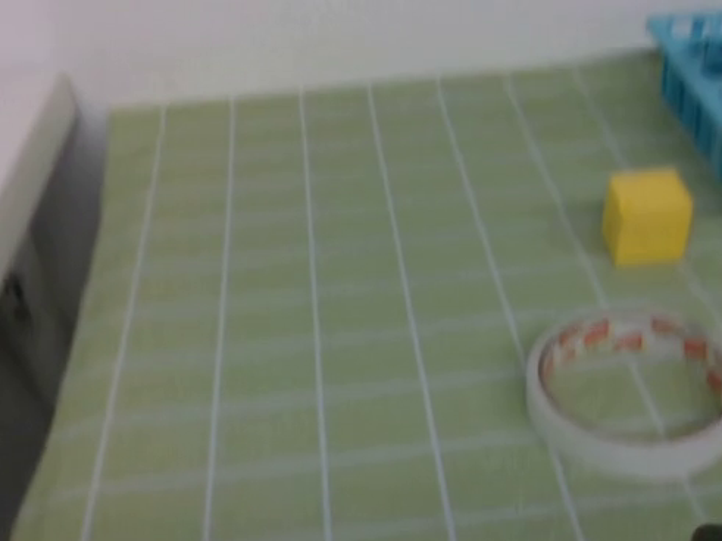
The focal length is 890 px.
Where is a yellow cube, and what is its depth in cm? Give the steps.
Pixel: (649, 206)
Edge pixels: (647, 171), (647, 262)
Size in the image = 262 − 171 = 91 px
Real size ≈ 4.9 cm
Depth = focal length × real size / size in the image = 890 × 4.9 / 91 = 47.9 cm
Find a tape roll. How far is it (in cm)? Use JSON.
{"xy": [615, 331], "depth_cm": 42.9}
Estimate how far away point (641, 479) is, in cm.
37.1
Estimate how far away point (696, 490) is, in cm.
36.6
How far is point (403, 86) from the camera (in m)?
0.672
